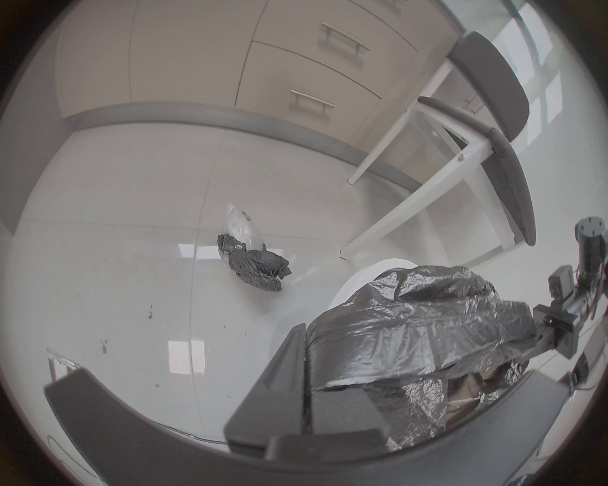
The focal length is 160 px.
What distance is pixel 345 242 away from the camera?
1.637ft

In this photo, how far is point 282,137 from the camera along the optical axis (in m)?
0.604

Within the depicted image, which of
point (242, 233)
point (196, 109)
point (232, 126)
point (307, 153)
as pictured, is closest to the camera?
point (242, 233)

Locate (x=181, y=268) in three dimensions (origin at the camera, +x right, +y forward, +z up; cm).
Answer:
(-24.6, 28.1, -4.9)

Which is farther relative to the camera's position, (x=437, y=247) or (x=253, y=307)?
(x=437, y=247)

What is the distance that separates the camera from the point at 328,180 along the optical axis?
610 millimetres

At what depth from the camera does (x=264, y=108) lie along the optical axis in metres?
0.437

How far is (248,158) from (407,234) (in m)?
0.743

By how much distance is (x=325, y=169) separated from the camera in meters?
0.637

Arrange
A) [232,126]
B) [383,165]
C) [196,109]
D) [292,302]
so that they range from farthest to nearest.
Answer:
[383,165]
[232,126]
[196,109]
[292,302]

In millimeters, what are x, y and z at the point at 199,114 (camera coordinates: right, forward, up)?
(-383, 437, 471)

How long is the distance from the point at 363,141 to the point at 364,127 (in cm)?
6.8

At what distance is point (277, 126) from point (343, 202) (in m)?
0.393

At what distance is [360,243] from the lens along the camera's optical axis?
1.294ft

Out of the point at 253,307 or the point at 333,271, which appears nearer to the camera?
the point at 253,307

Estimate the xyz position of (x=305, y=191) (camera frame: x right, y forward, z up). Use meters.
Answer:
(0.003, 0.526, 0.173)

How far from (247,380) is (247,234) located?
0.916 ft

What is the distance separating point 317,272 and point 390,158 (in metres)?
0.679

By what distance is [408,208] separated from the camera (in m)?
0.278

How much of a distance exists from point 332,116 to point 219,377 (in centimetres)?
79.1

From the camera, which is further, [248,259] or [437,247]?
[437,247]

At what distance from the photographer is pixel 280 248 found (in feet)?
1.304

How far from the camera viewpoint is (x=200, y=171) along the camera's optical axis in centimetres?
39.4
